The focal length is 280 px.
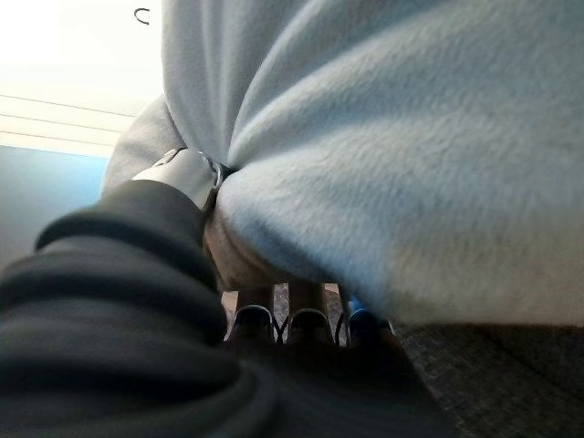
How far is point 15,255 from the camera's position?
1.734 feet

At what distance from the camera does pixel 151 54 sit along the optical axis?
1358 millimetres

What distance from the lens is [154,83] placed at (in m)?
1.381
